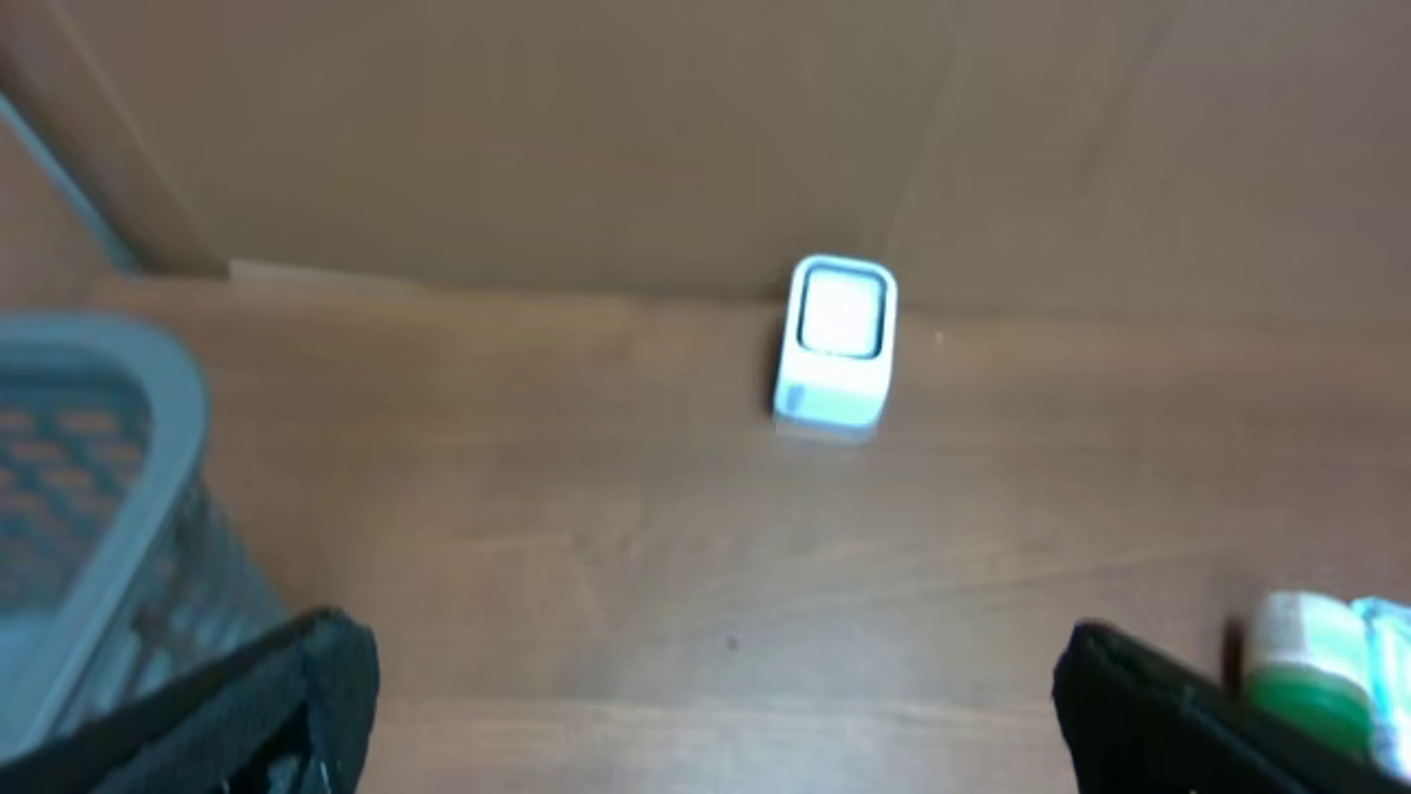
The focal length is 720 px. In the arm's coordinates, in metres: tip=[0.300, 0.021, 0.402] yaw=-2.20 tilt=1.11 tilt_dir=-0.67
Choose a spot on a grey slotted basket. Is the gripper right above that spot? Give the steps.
Grey slotted basket: pixel (135, 592)
Going straight down, the gripper lands: below the image
Offset right in the image ≈ -0.180 m
Offset up in the image ≈ 0.059 m
Image right, in the arm's axes = (cos(yaw), sin(yaw)) = (cos(-2.20), sin(-2.20)) = (-0.589, -0.808)
Image up, in the arm's axes = (-sin(yaw), cos(yaw)) = (0.808, -0.589)
Move = offset right · image right + offset up · image up = -0.180 · (-0.589, -0.808) + 0.059 · (0.808, -0.589) = (0.154, 0.111) m
Goal = tip + move = (0.300, 0.021) + (0.154, 0.111) = (0.454, 0.132) m
Length of the move = √(0.154² + 0.111²) = 0.190 m
Lined up (within 0.02 m)? 0.190 ≥ 0.02, so no
